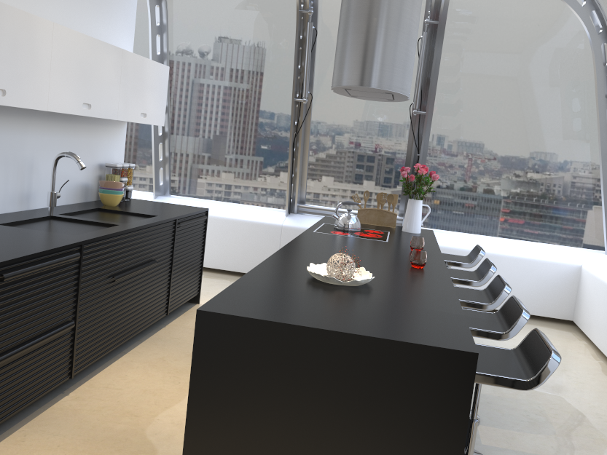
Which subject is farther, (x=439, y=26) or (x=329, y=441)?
(x=439, y=26)

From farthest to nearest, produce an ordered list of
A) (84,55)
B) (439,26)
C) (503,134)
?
1. (503,134)
2. (439,26)
3. (84,55)

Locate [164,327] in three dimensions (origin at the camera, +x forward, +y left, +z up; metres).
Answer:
(4.93, 1.06, -0.76)

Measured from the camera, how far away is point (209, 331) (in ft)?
7.73

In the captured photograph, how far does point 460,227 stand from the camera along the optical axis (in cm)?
709

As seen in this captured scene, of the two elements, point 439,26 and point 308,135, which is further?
point 308,135

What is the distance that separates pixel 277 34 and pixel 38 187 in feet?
10.5

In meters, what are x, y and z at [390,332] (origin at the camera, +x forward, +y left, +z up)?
(2.35, -0.32, -0.38)

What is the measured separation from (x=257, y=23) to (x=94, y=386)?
14.1 ft

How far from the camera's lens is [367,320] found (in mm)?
2475

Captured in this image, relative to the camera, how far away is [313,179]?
719cm

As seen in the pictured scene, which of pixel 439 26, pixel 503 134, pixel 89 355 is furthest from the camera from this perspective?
pixel 503 134

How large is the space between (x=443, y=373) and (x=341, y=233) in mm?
2764

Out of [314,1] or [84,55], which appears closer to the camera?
[84,55]

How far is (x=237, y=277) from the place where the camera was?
7030 mm

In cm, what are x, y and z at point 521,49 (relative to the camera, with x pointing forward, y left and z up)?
(628, -213, 174)

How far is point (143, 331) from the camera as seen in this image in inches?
188

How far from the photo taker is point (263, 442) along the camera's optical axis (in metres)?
2.37

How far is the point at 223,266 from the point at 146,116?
2.29m

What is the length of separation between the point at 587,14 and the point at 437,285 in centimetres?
383

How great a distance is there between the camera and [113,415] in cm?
336

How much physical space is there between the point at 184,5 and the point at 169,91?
943 millimetres

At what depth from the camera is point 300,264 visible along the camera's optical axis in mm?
3474
